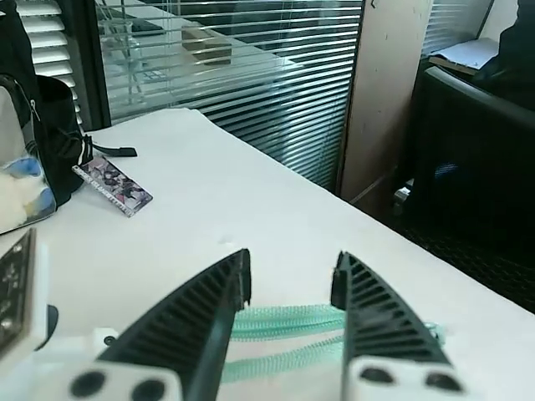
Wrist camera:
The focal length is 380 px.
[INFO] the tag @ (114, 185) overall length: 10.1 cm
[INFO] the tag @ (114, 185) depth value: 52.7 cm
